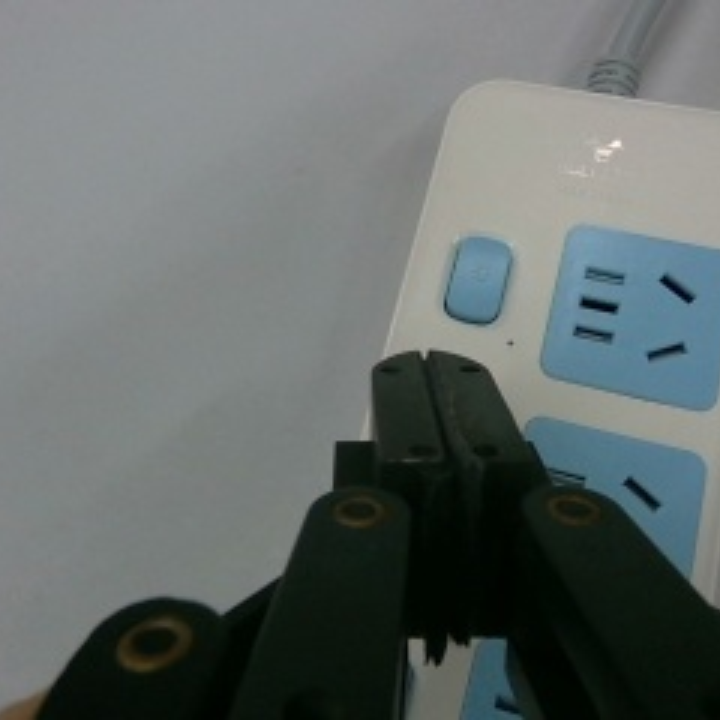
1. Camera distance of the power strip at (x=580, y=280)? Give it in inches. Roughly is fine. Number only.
5
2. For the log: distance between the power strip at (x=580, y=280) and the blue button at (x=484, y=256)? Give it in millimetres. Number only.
21
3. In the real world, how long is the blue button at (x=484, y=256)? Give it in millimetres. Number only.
19
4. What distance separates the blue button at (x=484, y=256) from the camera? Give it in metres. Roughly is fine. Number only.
0.14
